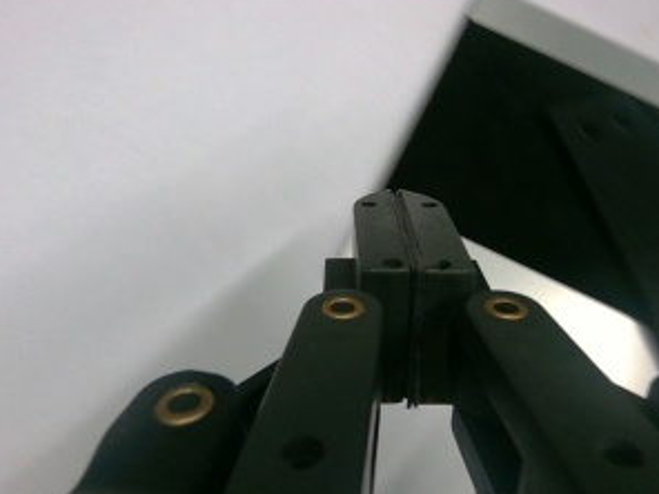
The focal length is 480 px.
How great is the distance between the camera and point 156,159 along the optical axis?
0.152 meters

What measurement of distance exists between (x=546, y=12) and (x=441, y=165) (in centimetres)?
11.2

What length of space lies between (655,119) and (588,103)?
0.030m

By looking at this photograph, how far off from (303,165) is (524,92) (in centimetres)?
9.7

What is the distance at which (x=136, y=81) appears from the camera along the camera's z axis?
16.5cm

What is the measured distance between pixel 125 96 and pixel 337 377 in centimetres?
13.6

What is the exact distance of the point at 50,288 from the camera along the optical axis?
0.427 feet

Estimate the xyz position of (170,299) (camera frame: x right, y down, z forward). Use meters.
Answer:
(-0.042, 0.014, 0.133)

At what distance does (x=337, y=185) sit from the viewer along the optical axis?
156mm

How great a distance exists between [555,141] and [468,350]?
0.134 m

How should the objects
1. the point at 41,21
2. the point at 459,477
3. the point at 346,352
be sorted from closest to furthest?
the point at 346,352
the point at 459,477
the point at 41,21

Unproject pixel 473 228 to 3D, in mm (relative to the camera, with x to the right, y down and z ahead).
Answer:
(47, -6, 154)

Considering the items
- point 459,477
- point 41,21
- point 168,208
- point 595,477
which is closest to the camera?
point 595,477

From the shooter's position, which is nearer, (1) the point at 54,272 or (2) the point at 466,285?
(2) the point at 466,285

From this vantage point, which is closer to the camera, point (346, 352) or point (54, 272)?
point (346, 352)

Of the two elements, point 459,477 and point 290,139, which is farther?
point 290,139

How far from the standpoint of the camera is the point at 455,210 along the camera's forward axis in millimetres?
157

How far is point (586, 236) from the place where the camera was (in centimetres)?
15.9

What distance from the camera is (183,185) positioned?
149mm

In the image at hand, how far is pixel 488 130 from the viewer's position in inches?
6.92

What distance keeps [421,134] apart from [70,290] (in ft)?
0.393

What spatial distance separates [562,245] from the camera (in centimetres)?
15.6

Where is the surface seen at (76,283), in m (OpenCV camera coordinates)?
(-0.066, 0.010, 0.132)
